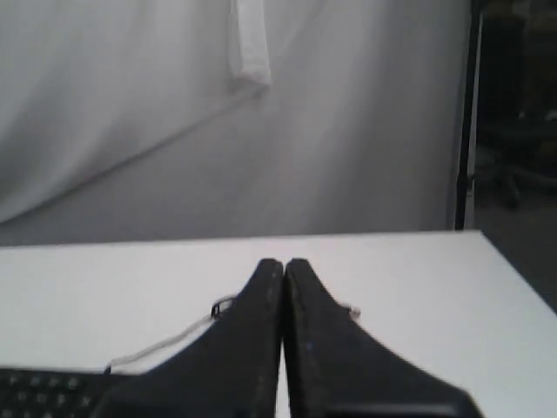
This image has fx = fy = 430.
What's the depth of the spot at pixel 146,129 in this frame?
about 1109 mm

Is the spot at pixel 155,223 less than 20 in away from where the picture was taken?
no

